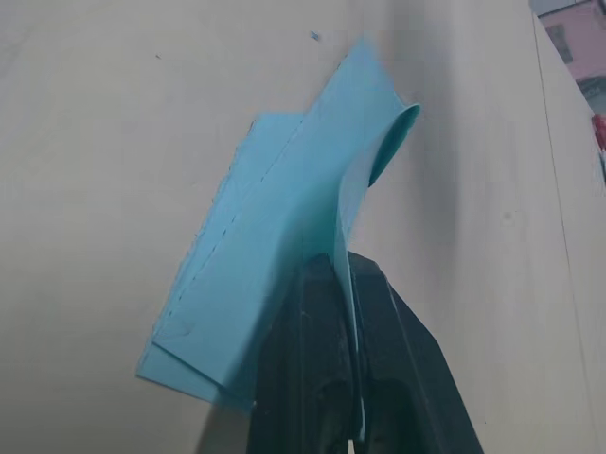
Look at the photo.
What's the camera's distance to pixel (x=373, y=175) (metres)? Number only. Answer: 0.13
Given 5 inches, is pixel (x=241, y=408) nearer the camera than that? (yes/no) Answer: Yes
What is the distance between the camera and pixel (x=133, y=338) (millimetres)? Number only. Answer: 72
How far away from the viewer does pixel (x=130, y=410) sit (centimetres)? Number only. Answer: 7
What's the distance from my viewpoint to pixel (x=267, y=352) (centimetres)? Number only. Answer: 6
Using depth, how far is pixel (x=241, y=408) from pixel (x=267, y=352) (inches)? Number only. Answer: 1
